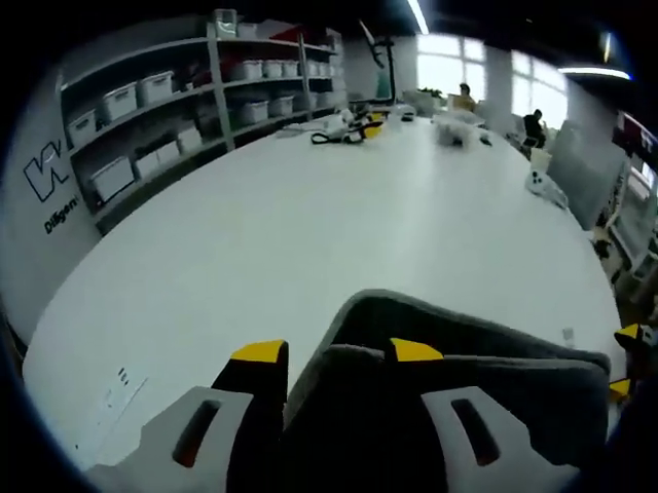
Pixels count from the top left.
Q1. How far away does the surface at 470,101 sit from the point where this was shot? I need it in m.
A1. 2.202

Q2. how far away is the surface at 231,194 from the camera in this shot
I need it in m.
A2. 0.425

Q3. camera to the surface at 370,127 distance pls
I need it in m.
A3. 0.565

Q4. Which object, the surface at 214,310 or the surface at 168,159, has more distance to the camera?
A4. surface at 168,159

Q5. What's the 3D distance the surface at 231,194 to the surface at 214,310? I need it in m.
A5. 0.303

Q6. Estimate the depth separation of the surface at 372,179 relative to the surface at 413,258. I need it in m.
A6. 0.171

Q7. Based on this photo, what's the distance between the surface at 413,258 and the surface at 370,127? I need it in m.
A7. 0.489

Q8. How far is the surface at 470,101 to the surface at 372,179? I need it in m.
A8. 3.326

